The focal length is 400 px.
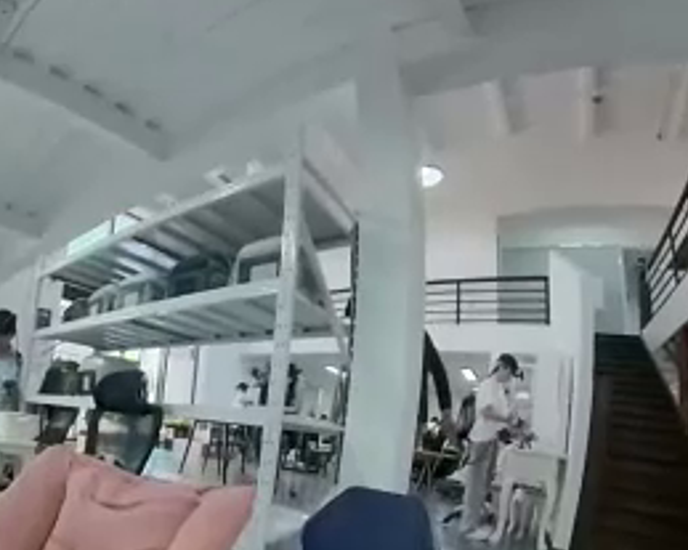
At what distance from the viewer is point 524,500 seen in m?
3.319

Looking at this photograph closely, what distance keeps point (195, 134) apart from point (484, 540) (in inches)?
142.35

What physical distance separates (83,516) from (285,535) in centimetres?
80.0

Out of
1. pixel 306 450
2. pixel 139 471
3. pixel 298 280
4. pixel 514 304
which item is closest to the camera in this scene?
pixel 139 471

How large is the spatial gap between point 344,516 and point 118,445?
85.6cm

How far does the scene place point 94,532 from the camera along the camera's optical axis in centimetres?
57.9

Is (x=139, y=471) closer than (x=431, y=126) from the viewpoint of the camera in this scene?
Yes

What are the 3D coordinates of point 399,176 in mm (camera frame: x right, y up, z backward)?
(232, 399, -1829)

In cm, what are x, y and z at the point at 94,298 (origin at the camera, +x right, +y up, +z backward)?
(-134.1, -5.3, -198.4)

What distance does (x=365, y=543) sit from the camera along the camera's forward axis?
1.116m

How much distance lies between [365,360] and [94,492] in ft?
3.697

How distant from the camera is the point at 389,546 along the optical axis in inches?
43.14

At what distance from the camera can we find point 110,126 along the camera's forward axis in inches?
92.19

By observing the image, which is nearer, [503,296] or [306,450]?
[306,450]

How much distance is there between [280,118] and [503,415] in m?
2.796

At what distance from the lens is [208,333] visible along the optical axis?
197.3cm

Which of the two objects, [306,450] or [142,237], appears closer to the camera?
[142,237]

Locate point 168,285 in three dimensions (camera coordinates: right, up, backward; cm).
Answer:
(-76.0, -1.4, -173.6)

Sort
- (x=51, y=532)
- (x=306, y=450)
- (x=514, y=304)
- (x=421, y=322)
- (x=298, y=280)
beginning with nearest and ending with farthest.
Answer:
(x=51, y=532), (x=298, y=280), (x=421, y=322), (x=306, y=450), (x=514, y=304)

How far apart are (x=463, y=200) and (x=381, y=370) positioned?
7087 millimetres

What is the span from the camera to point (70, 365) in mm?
1958

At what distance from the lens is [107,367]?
1842mm

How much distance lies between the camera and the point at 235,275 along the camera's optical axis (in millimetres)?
1583
